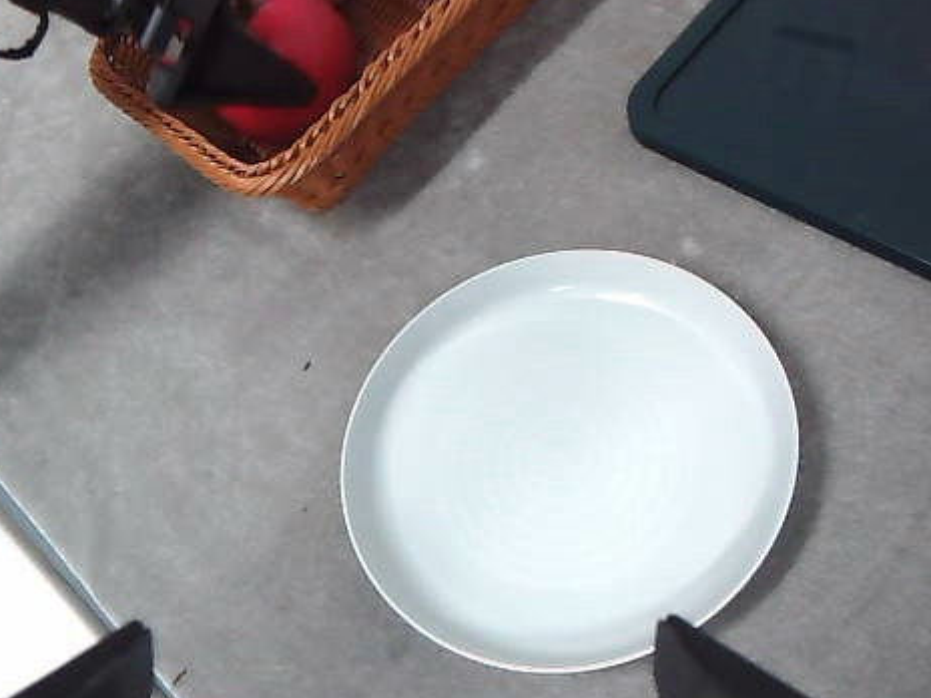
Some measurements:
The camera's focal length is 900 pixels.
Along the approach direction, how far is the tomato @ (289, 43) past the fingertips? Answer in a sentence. The axial distance from the jaws to the tomato @ (289, 43) is 15.1 in.
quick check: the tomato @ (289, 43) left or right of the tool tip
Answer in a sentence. Relative to my fingers, the tomato @ (289, 43) is on my left.
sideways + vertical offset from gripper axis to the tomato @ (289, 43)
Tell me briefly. It's 2.2 in left and 3.5 in up.
